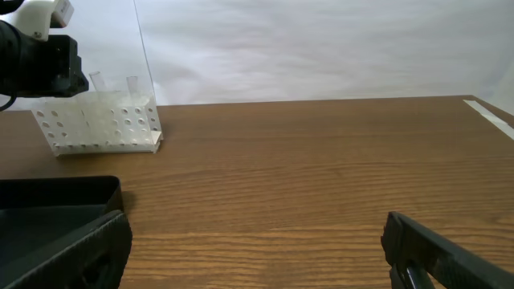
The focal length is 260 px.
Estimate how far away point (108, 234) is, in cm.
8.5
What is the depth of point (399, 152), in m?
0.44
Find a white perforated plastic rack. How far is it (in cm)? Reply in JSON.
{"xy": [100, 121], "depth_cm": 42.9}
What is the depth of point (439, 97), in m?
0.64
